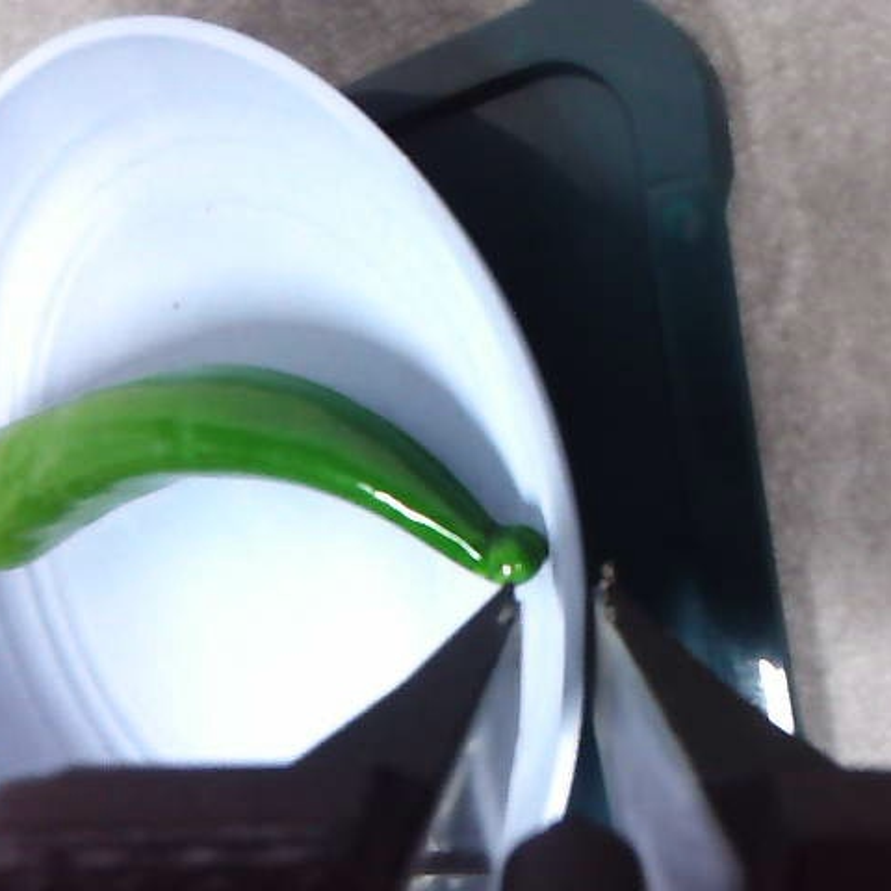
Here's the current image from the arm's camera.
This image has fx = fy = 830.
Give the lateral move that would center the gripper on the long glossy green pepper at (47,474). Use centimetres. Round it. Something like 10 centimetres left.
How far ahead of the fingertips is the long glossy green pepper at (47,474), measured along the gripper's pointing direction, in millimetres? 51 millimetres from the fingertips.
